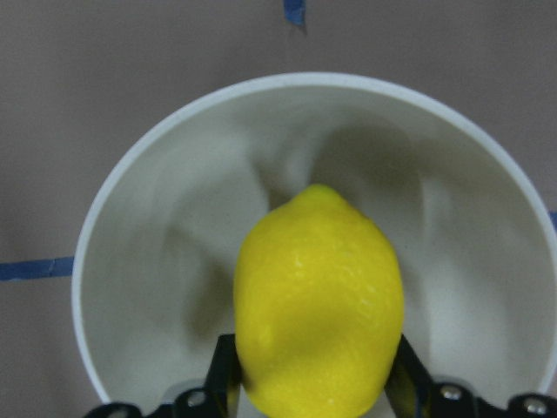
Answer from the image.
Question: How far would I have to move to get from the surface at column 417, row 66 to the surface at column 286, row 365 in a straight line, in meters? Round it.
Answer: around 0.13 meters

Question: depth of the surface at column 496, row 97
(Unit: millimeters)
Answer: around 169 millimeters

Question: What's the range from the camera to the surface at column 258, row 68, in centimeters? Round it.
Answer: around 17 centimeters

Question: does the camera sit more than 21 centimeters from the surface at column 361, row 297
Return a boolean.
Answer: false

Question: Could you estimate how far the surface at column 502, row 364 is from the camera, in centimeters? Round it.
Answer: around 13 centimeters

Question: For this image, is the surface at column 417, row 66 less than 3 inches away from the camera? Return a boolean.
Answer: false

